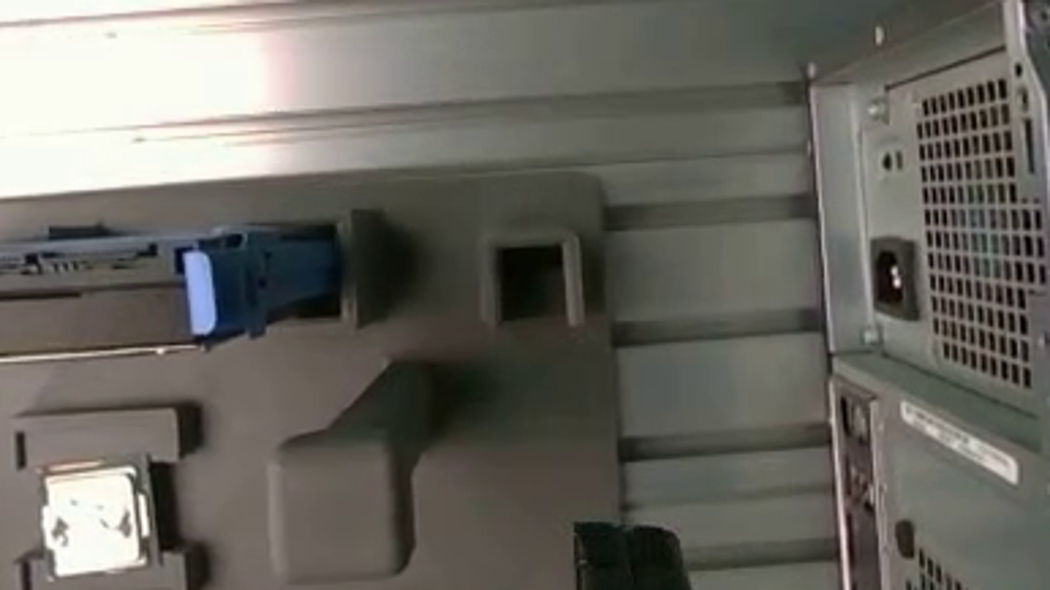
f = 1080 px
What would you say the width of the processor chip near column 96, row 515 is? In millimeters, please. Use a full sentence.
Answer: Side to side, the width of the processor chip near column 96, row 515 is about 35mm.
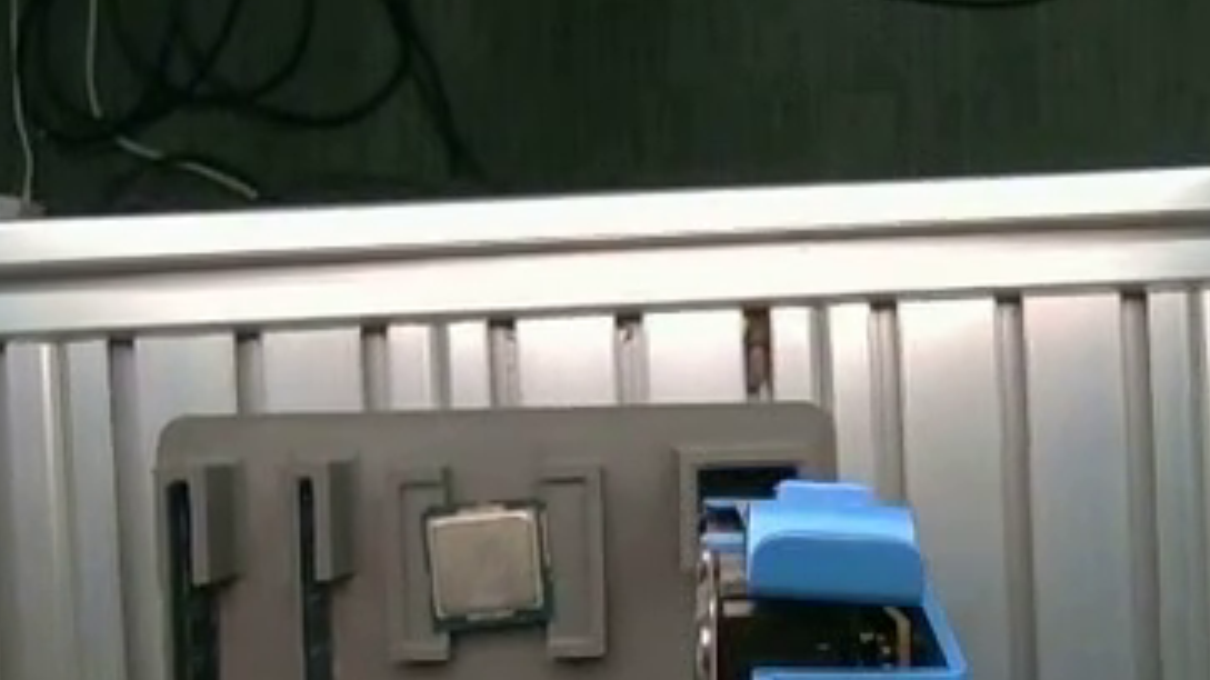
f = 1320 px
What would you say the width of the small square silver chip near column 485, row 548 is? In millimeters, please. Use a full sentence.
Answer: Side to side, the width of the small square silver chip near column 485, row 548 is about 34mm.
